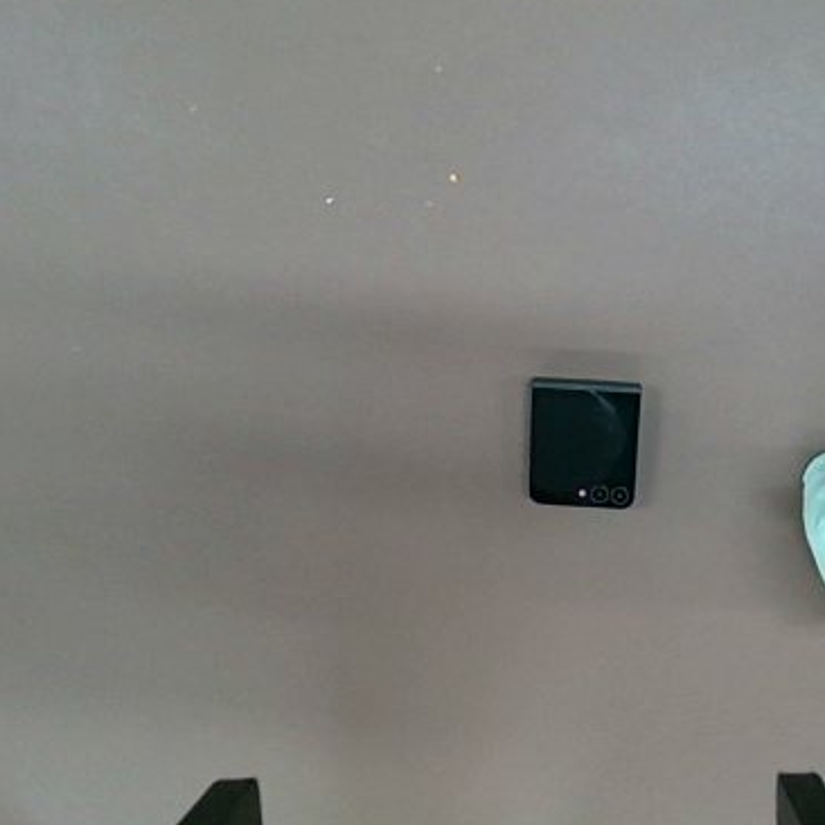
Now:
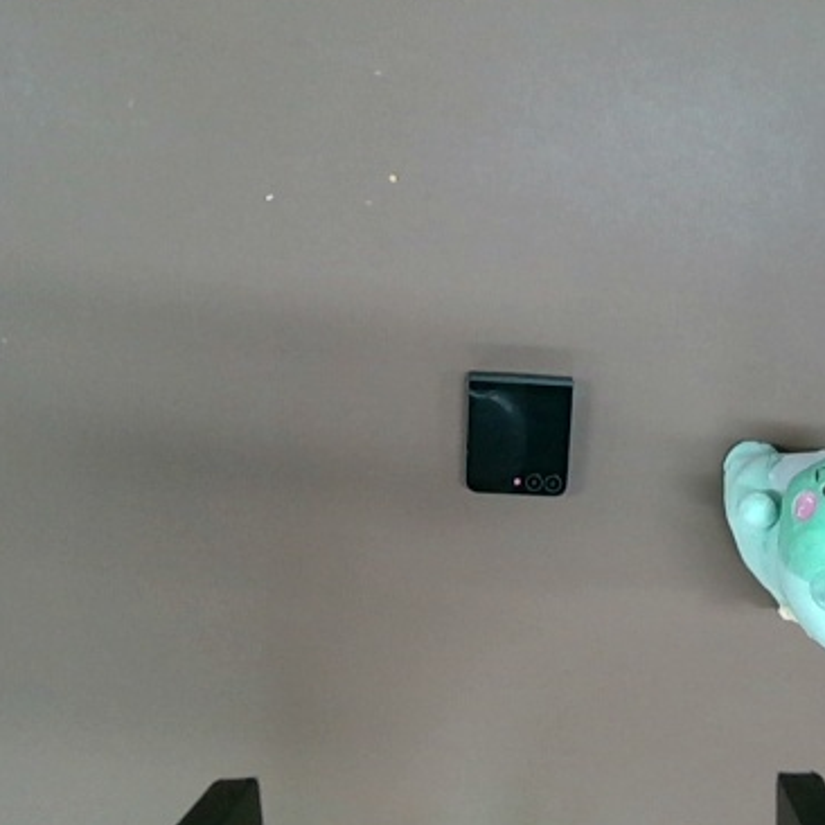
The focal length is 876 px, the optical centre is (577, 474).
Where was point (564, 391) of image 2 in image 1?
[632, 398]
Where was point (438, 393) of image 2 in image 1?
[500, 399]
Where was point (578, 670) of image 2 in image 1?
[646, 690]
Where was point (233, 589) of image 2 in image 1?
[295, 598]
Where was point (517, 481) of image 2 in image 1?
[582, 492]
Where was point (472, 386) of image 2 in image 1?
[535, 393]
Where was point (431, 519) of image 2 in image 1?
[494, 530]
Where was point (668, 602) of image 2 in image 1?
[742, 622]
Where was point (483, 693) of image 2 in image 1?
[547, 710]
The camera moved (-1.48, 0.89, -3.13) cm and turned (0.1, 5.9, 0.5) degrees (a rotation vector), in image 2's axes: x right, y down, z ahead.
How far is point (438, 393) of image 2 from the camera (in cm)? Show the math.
Same point in image 1: (500, 399)
Lens distortion: small
Without the rotation = (500, 399) rotated by (-0.1, -5.9, -0.5) degrees = (407, 401)
Shift in x = 407 - 438 = -31 px
Pixels from centre = 407 - 577 = -170 px
Depth = (focal length * move right - pixels from centre * move ahead) / shift = (876 * (-1.48) - (-170) * (-3.13)) / (-31) = (-1296.48 - 532.1) / (-31) = -1828.58 / (-31) = 59.0 cm
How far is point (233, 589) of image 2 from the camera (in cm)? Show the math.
Same point in image 1: (295, 598)
Lens distortion: small
Without the rotation = (295, 598) rotated by (-0.1, -5.9, -0.5) degrees = (193, 607)
Shift in x = 193 - 233 = -40 px
Pixels from centre = 193 - 577 = -384 px
Depth = (focal length * move right - pixels from centre * move ahead) / shift = (876 * (-1.48) - (-384) * (-3.13)) / (-40) = (-1296.48 - 1201.92) / (-40) = -2498.4 / (-40) = 62.5 cm
